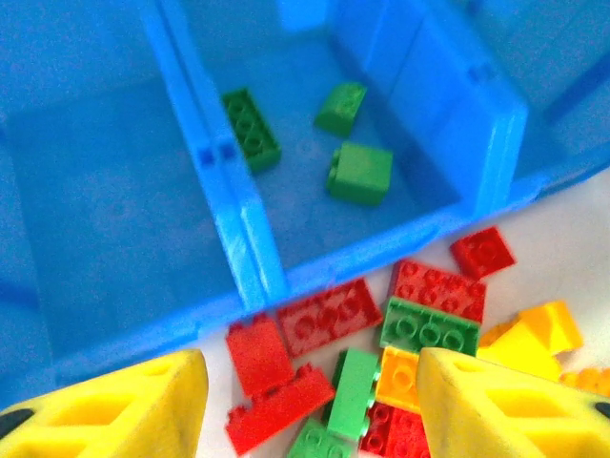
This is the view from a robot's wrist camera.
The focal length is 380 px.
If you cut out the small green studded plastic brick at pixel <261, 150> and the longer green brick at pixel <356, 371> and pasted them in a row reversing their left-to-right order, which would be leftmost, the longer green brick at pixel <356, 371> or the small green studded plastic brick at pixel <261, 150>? the longer green brick
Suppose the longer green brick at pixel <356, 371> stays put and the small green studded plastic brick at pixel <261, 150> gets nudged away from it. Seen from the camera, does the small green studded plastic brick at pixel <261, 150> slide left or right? left
